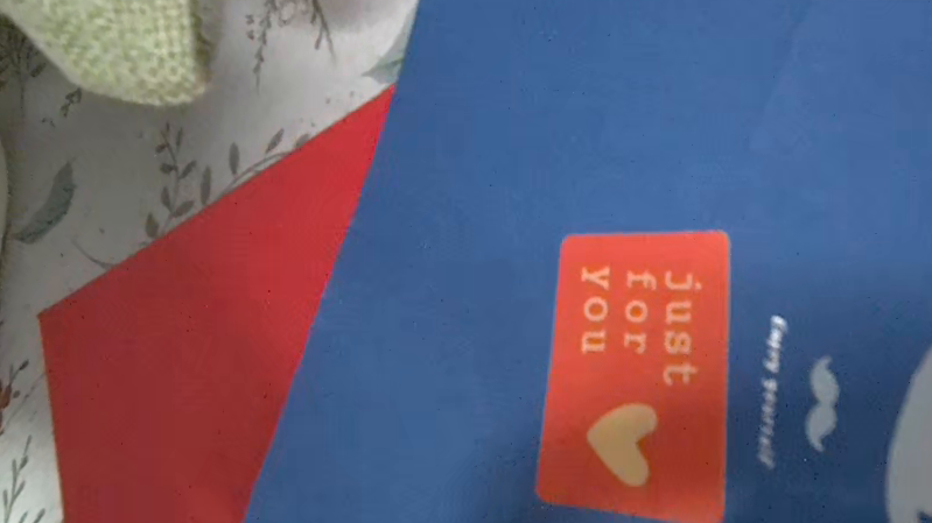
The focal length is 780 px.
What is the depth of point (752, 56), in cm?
11.3
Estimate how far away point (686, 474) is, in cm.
10.4
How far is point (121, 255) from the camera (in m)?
0.18
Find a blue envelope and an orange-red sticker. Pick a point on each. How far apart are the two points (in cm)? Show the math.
Blue envelope: pixel (793, 14), depth ≈ 11.2 cm
Orange-red sticker: pixel (637, 358), depth ≈ 11.1 cm
Gap in the image plane ≈ 5.1 cm
Depth gap = 11.2 − 11.1 = 0.1 cm
Distance = √(gap in the image plane² + depth gap²) = √(5.1² + 0.1²) = 5.1 cm
